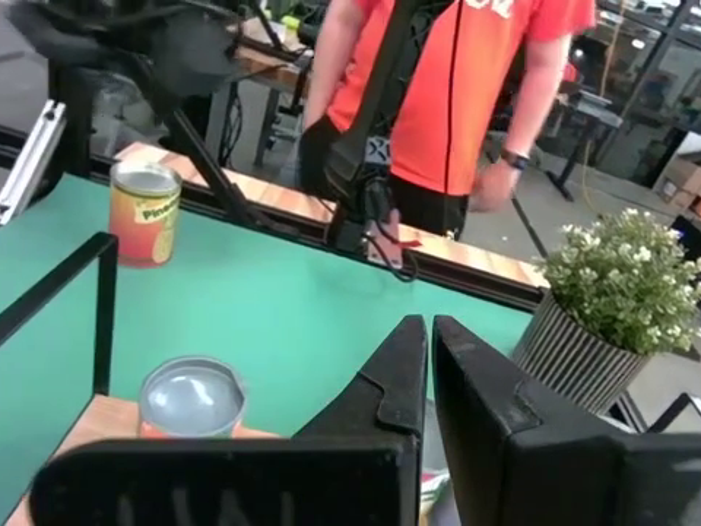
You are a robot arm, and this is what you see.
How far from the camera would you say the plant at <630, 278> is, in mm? 443 mm.
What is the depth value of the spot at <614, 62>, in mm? 4193 mm.
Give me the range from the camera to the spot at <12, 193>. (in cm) 54.5 cm.
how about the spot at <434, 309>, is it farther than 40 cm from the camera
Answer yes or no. Yes.
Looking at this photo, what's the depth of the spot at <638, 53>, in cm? 414.5 cm.
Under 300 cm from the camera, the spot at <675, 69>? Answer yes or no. No.
